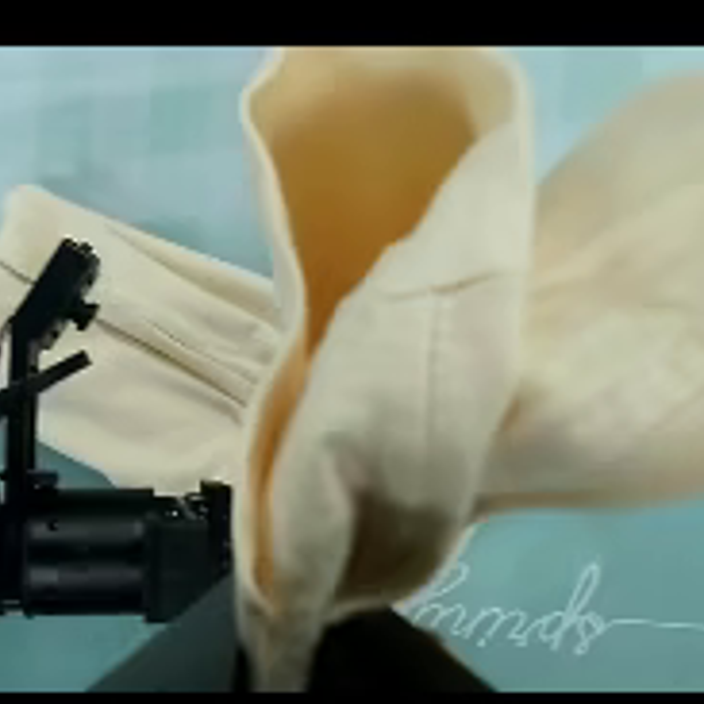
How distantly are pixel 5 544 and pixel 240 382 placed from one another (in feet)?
0.528

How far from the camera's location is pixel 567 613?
17.47 inches

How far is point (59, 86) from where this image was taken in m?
0.572

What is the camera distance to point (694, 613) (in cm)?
43.0

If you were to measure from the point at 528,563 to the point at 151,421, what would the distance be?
0.231 m

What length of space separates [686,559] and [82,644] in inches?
13.54

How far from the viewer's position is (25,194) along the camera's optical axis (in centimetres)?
56.2

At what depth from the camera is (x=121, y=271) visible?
538 millimetres

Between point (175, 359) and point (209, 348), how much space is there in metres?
0.024

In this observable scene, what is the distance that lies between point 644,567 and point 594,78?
24.7 centimetres

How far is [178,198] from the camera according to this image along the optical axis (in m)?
0.539

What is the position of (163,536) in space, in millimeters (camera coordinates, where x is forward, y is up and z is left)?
(399, -86, 87)

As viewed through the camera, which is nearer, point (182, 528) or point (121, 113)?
point (182, 528)

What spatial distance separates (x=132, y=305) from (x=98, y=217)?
0.204ft

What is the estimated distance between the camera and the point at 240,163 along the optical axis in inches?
20.83

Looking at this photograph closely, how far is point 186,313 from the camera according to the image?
524 millimetres

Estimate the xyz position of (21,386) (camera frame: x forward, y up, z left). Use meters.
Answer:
(0.407, -0.016, 0.157)

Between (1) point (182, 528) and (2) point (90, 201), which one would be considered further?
(2) point (90, 201)

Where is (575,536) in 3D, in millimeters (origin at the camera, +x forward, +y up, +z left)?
(448, -93, -112)

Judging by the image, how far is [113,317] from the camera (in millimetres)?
536
